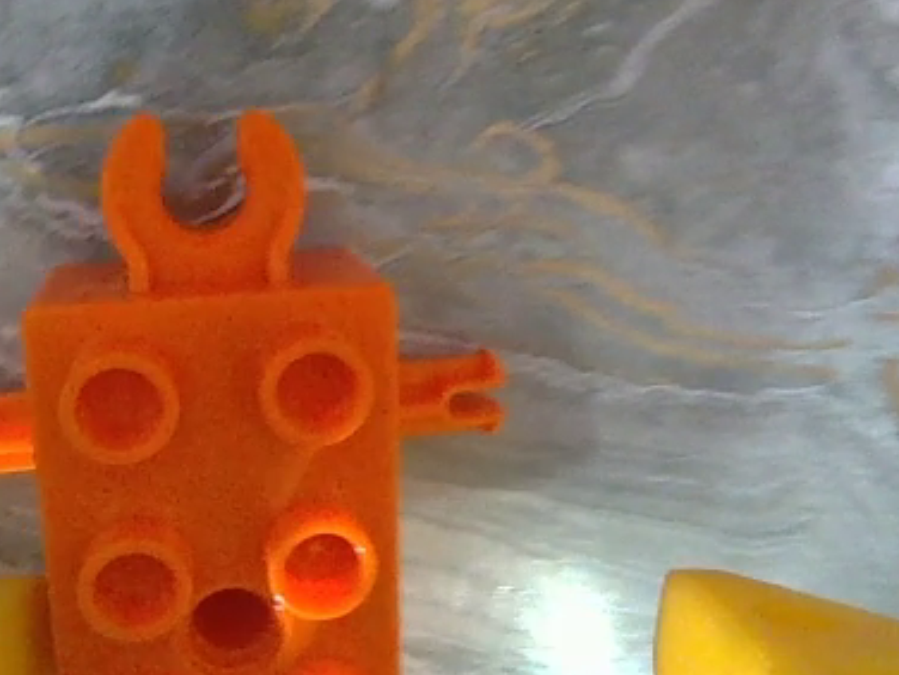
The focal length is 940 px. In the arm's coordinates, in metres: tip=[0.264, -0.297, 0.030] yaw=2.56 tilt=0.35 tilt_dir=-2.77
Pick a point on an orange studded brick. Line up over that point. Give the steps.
Orange studded brick: at (218, 537)
Where the gripper would land: (356, 627)
Offset right in the image ≈ -0.014 m
Offset up in the image ≈ 0.014 m
Image right, in the arm's axes = (cos(yaw), sin(yaw)) = (cos(2.56), sin(2.56)) = (-0.836, 0.549)
Image up, in the arm's axes = (-sin(yaw), cos(yaw)) = (-0.549, -0.836)
Move = offset right · image right + offset up · image up = -0.014 · (-0.836, 0.549) + 0.014 · (-0.549, -0.836) = (0.004, -0.019) m
New position = tip + move = (0.264, -0.297) + (0.004, -0.019) = (0.268, -0.316) m
Length of the move = √(0.004² + (-0.019)²) = 0.019 m
Lined up before the move (within 0.02 m)? 0.019 < 0.02, so yes
